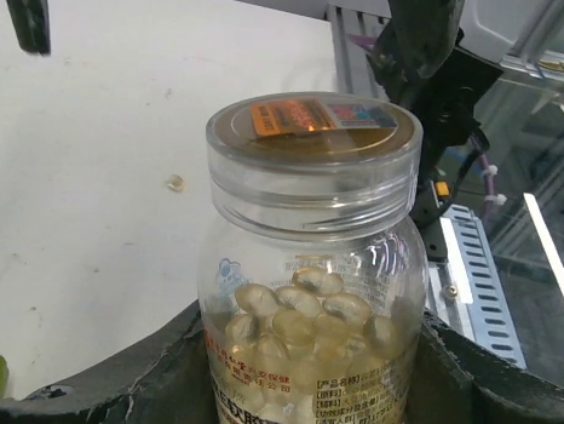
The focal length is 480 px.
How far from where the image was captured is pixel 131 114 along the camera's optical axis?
0.424m

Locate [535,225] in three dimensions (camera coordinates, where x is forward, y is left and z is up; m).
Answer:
(0.445, -0.247, -0.013)

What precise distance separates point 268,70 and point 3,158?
0.864ft

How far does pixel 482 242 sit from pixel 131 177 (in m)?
0.302

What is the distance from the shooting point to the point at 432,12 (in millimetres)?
119

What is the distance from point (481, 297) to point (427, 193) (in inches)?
4.04

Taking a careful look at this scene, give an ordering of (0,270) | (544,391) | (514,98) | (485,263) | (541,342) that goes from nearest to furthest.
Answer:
(544,391) < (0,270) < (541,342) < (485,263) < (514,98)

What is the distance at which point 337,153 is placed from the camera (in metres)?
0.075

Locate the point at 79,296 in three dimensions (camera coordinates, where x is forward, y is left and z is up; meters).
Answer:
(0.304, 0.128, -0.053)

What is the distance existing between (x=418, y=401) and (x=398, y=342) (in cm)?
2.4

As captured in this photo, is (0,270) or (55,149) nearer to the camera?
(0,270)

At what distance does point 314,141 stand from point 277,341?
3.7 cm

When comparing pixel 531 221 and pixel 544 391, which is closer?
pixel 544 391

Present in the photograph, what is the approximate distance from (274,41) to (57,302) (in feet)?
1.232

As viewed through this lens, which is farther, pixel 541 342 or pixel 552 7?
pixel 552 7

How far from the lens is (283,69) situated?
0.517 m

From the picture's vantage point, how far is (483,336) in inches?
13.67

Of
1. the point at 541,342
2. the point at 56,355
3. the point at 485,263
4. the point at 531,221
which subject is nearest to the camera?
the point at 56,355

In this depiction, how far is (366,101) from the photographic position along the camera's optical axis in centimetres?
9.4

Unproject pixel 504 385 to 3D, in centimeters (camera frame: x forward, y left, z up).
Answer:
(7.4, -3.7, -2.9)

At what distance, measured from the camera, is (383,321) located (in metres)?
0.088

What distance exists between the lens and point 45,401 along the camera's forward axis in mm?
65

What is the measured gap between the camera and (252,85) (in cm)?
48.7
